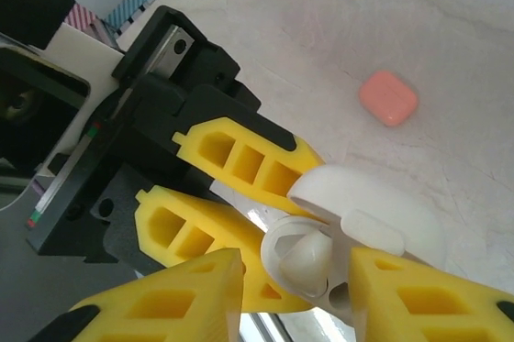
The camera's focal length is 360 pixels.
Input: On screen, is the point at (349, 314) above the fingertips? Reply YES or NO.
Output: NO.
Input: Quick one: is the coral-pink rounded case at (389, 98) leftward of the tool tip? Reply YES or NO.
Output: NO
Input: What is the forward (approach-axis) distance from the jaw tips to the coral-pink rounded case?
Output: Close to 28.3 cm.
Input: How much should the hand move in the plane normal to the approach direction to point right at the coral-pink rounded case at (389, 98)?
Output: The sideways and vertical offset from the gripper's axis to the coral-pink rounded case at (389, 98) is 10.1 cm to the right and 6.3 cm down.
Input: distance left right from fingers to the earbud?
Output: 0.3 cm to the right to line up with the earbud.
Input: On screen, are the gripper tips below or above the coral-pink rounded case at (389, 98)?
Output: The gripper tips appear below the coral-pink rounded case at (389, 98) in the photo.
